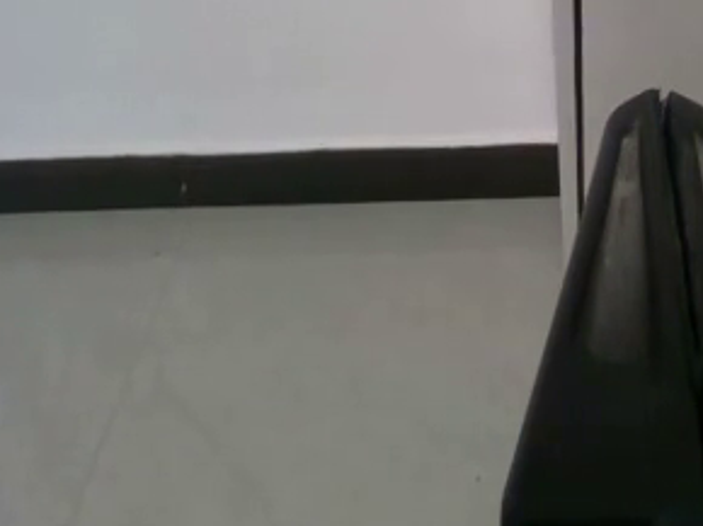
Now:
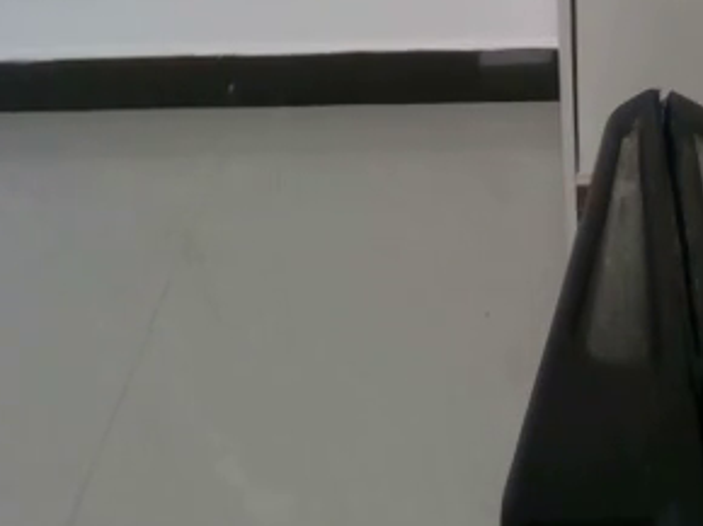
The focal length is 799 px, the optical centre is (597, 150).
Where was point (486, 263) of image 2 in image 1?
[474, 410]
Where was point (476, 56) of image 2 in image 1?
[462, 153]
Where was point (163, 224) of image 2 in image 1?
[100, 361]
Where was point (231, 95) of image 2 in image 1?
[183, 197]
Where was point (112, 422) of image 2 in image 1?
out of view
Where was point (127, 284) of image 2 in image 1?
[53, 442]
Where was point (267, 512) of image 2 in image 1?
out of view
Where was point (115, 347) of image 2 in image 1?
out of view
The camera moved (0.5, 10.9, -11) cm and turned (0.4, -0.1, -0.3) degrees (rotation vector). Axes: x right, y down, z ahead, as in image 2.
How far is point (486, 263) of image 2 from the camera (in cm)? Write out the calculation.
In image 1: (474, 410)
Lens distortion: small
Corrected for the turn = (474, 410) rotated by (-0.4, 0.1, 0.3) degrees = (474, 415)
Shift in y = 415 - 263 = 152 px
Pixels from centre = 415 - 150 = 265 px
Depth = (focal length * move down - pixels from centre * move ahead) / shift = (799 * 10.9 - 265 * (-11)) / 152 = (8709.1 - (-2915)) / 152 = 11624.1 / 152 = 76.5 cm
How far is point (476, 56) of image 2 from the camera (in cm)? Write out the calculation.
In image 1: (462, 153)
Lens distortion: small
Corrected for the turn = (462, 153) rotated by (-0.4, 0.1, 0.3) degrees = (463, 158)
Shift in y = 158 - 56 = 102 px
Pixels from centre = 158 - 150 = 8 px
Depth = (focal length * move down - pixels from centre * move ahead) / shift = (799 * 10.9 - 8 * (-11)) / 102 = (8709.1 - (-88)) / 102 = 8797.1 / 102 = 86.2 cm
